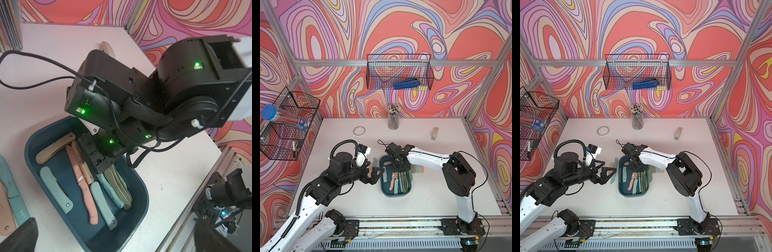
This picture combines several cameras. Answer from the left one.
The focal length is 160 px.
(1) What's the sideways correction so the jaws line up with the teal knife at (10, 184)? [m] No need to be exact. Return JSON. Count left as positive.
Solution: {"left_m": 0.18}
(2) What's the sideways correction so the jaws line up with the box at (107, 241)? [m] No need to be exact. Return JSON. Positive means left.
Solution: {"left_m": 0.01}
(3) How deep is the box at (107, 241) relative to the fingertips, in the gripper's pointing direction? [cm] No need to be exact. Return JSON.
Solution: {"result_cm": 12}
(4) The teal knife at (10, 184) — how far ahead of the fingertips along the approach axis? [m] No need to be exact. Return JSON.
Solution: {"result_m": 0.15}
